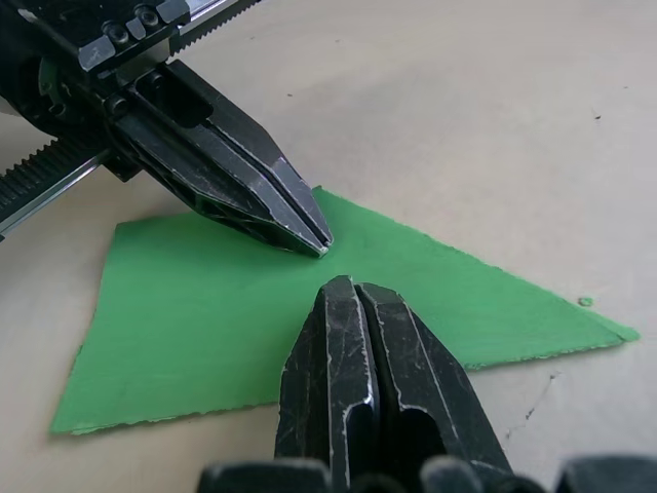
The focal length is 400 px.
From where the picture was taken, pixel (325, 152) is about 16.5 centimetres away.
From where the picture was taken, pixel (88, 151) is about 12.6 centimetres away.
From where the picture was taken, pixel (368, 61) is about 19.7 centimetres away.
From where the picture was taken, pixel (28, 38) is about 10.5 centimetres away.
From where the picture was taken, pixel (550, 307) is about 10.8 centimetres away.
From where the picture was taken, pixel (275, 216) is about 11.8 centimetres away.
